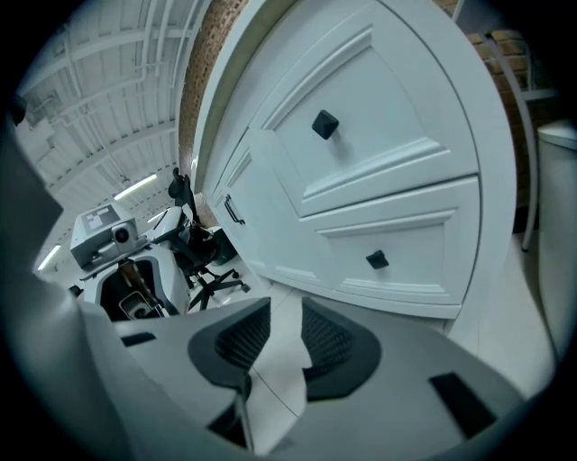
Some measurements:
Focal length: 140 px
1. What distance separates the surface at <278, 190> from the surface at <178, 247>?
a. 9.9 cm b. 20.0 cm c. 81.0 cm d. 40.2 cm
c. 81.0 cm
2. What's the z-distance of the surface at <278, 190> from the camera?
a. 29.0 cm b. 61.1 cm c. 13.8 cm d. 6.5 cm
a. 29.0 cm
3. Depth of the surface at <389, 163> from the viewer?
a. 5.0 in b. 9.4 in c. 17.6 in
a. 5.0 in
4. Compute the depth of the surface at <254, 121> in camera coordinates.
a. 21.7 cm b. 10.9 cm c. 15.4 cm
a. 21.7 cm
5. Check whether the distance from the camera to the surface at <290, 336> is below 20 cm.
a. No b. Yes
a. No
